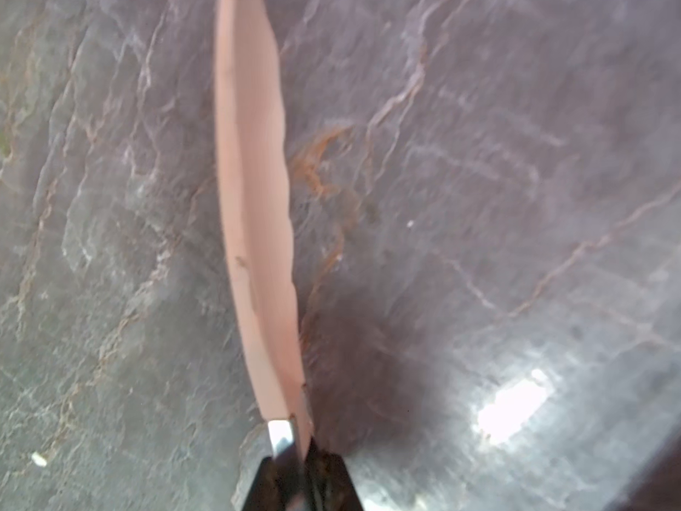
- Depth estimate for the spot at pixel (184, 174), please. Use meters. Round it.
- around 0.10 meters
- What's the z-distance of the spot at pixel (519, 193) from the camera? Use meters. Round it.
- around 0.10 meters
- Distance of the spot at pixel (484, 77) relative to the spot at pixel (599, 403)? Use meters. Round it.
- around 0.08 meters
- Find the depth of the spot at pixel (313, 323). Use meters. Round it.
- around 0.10 meters
